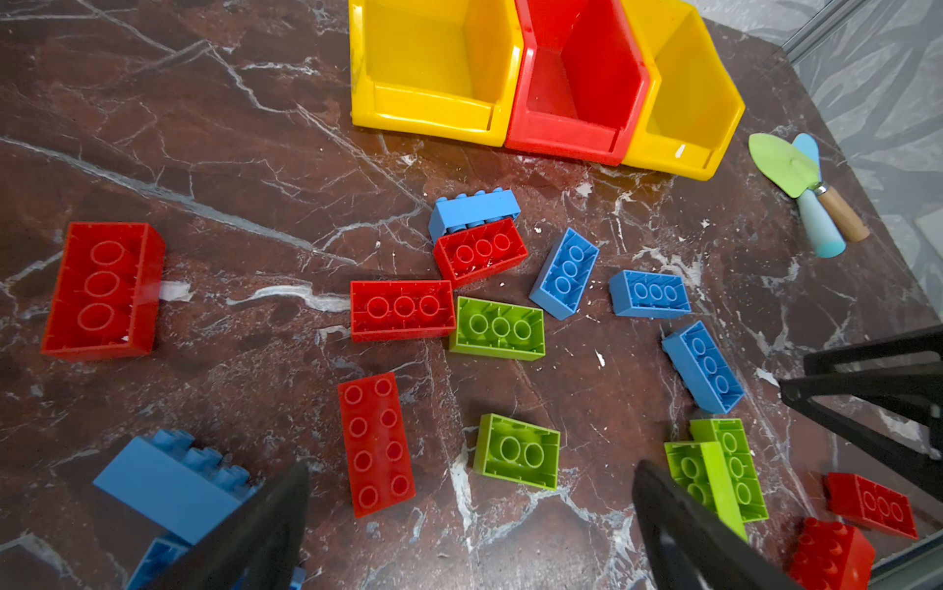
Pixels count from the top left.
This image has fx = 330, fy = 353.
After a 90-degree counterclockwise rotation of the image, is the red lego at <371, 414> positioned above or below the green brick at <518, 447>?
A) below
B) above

A

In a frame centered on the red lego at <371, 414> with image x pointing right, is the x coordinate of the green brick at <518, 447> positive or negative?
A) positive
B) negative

A

